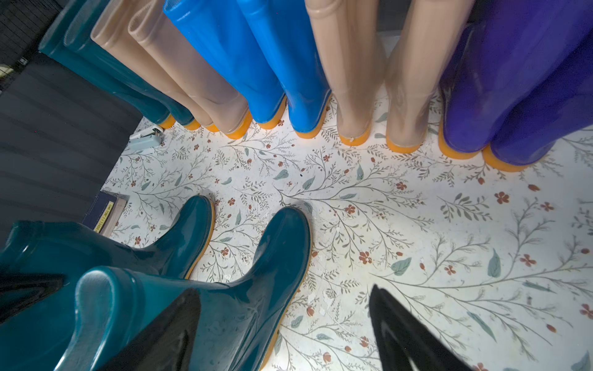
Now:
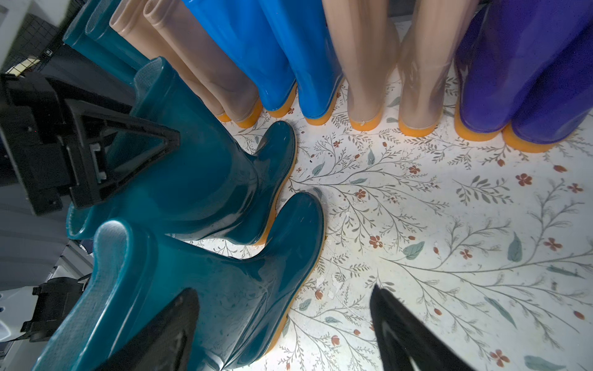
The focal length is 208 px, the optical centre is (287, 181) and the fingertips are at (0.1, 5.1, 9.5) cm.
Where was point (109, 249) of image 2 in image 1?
[92, 300]
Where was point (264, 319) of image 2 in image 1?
[255, 338]
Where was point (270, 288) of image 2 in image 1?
[260, 308]
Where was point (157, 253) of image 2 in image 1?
[144, 299]
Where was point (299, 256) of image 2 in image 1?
[287, 272]
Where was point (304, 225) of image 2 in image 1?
[292, 242]
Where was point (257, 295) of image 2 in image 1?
[246, 317]
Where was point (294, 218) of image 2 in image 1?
[281, 234]
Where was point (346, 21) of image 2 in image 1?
[336, 48]
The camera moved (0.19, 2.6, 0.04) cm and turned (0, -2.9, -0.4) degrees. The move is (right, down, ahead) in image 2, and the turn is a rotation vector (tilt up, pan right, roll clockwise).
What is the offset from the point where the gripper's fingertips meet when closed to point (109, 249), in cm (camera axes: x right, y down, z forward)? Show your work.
In image 1: (92, 300)
Lens distortion: small
Without the rotation = (92, 300) rotated by (0, 2.9, 0.4) degrees = (110, 293)
Parallax in y = 293 - 249 = 44 px
Pixels from centre = 293 - 181 = 112 px
Depth = (focal length * move down - pixels from centre * move ahead) / parallax = (208 * 2.6 - 112 * 0.04) / 44 = (540.8 - 4.48) / 44 = 536.32 / 44 = 12.2 cm
Right of the camera ~ -10.4 cm
Down from the camera ~ 3.7 cm
Offset = (right, down, depth) - fingertips = (-10.4, 3.7, 12.2) - (0.1, 5.1, 9.5) = (-10.5, -1.4, 2.7) cm
Between the fingers? no
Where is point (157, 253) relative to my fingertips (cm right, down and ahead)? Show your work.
In image 1: (144, 299)
Lens distortion: small
Without the rotation = (144, 299) rotated by (0, 2.9, 0.4) degrees = (158, 294)
Parallax in y = 294 - 253 = 41 px
Pixels from centre = 294 - 181 = 113 px
Depth = (focal length * move down - pixels from centre * move ahead) / parallax = (208 * 2.6 - 113 * 0.04) / 41 = (540.8 - 4.52) / 41 = 536.28 / 41 = 13.1 cm
Right of the camera ~ -8.2 cm
Down from the camera ~ 4.2 cm
Offset = (right, down, depth) - fingertips = (-8.2, 4.2, 13.1) - (0.1, 5.1, 9.5) = (-8.3, -0.9, 3.6) cm
Between the fingers? no
